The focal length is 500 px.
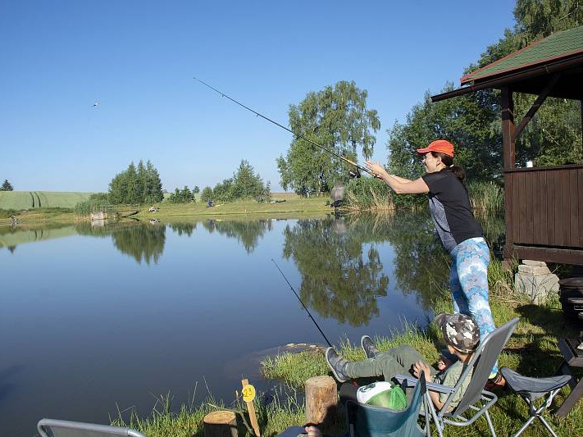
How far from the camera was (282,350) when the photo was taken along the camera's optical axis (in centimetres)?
664

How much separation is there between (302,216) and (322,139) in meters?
10.4

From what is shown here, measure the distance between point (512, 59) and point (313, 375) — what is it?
19.3 feet

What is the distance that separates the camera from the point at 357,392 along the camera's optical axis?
8.91 ft

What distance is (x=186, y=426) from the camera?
4185 mm

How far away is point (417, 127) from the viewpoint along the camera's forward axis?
100 ft

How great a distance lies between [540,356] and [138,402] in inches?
154

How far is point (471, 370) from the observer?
8.55ft

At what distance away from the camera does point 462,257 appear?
3.72m

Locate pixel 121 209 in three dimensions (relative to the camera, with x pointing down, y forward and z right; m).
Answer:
(-0.88, 48.57, -16.51)

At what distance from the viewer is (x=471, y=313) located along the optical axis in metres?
3.76

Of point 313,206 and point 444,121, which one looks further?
point 313,206

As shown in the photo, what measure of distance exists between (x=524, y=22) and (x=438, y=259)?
15.4 m

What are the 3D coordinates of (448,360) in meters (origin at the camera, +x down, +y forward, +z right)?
(0.91, 3.27, 1.01)

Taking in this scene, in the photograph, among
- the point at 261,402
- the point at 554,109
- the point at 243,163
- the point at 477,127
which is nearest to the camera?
the point at 261,402

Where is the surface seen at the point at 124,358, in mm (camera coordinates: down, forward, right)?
(1920, 6839, -2291)

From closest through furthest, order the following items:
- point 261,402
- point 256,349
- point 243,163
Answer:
point 261,402, point 256,349, point 243,163

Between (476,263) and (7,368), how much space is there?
625 centimetres

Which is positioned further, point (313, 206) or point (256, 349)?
point (313, 206)

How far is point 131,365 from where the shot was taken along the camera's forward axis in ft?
21.4

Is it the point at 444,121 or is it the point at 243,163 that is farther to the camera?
the point at 243,163

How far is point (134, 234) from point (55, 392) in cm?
2134

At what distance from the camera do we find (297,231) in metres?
23.2
